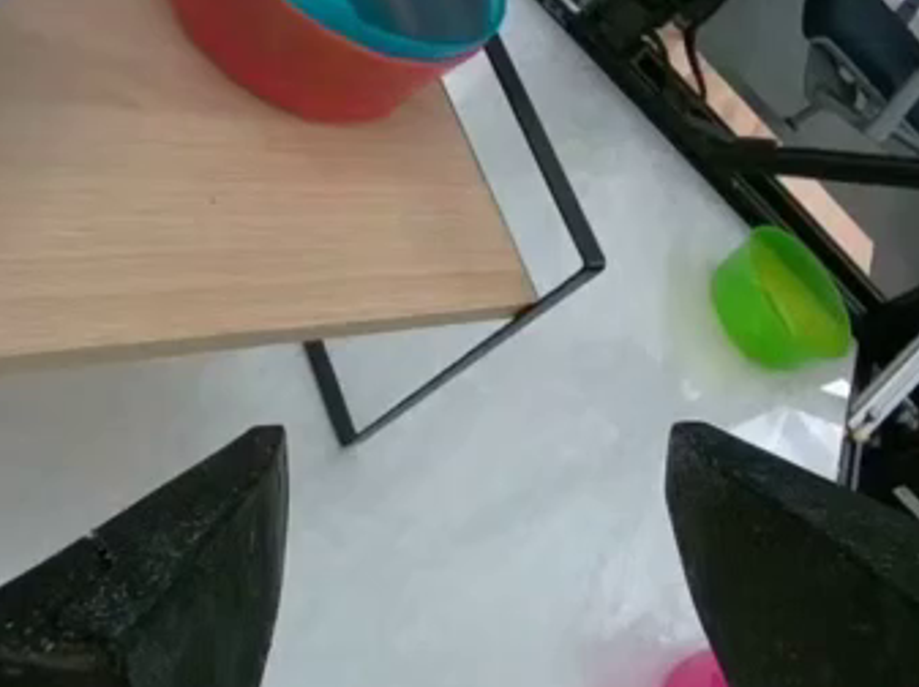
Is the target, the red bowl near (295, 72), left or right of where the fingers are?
left
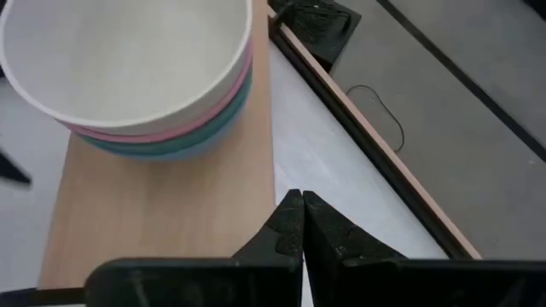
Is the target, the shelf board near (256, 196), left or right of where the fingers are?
left
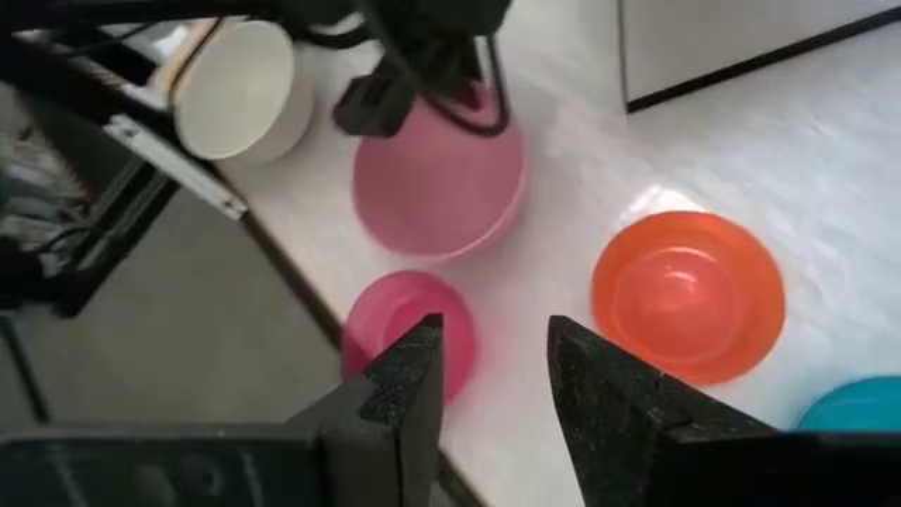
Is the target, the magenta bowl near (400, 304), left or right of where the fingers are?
left
